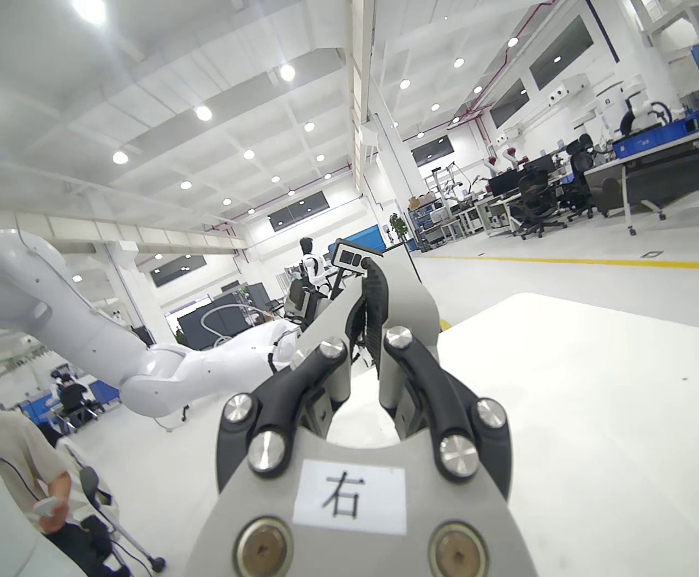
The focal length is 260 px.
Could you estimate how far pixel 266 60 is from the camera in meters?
2.744

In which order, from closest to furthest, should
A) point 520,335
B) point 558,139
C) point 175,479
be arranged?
1. point 520,335
2. point 175,479
3. point 558,139

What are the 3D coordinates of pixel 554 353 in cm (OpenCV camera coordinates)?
(30.8, 11.4, 39.2)

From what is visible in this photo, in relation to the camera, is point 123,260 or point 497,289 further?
point 123,260

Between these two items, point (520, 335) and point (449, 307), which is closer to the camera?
point (520, 335)

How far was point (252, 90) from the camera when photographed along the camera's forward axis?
315.8 cm

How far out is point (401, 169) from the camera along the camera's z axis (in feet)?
16.717

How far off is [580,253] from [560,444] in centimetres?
300.6

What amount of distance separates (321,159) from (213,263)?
342.8 cm

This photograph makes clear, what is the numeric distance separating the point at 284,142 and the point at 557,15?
5133mm

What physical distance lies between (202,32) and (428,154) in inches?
210.54

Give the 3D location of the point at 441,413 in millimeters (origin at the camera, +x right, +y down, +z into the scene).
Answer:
(22, 33, 64)

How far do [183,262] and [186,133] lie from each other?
10.910 feet

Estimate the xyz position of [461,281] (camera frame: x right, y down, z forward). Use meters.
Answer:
(1.454, 0.024, 3.519)

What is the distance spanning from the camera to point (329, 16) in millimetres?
2508

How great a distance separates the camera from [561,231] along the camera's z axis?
344.6 centimetres

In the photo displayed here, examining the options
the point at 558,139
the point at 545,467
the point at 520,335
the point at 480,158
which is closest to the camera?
the point at 545,467

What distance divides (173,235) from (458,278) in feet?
18.633

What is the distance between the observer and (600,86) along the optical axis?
4066 mm

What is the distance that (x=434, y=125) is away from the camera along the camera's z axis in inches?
246.26

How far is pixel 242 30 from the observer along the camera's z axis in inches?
90.59

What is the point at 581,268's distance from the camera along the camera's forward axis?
2170mm

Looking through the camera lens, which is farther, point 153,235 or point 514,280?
point 153,235
